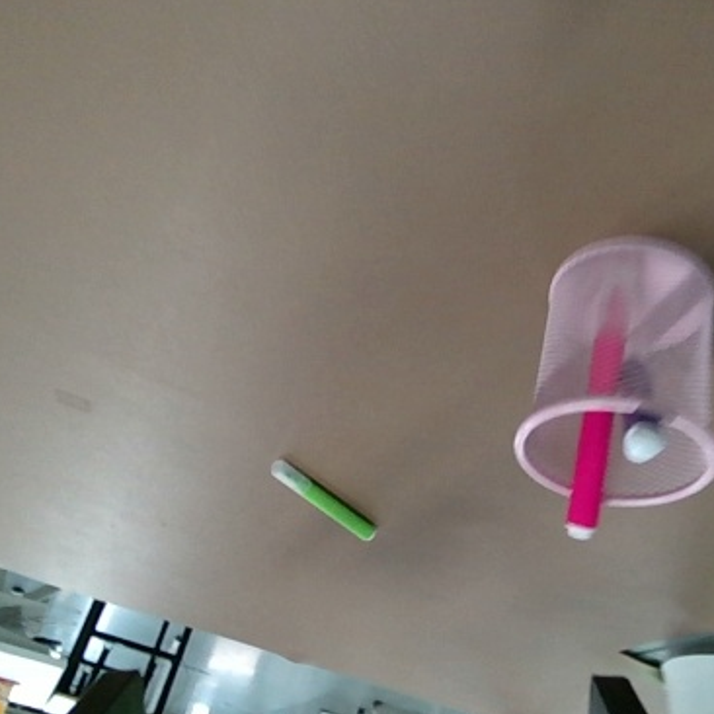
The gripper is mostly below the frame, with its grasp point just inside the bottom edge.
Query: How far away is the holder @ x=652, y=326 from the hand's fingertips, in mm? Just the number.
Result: 215
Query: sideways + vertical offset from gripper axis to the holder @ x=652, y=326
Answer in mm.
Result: 110 to the right, then 79 up
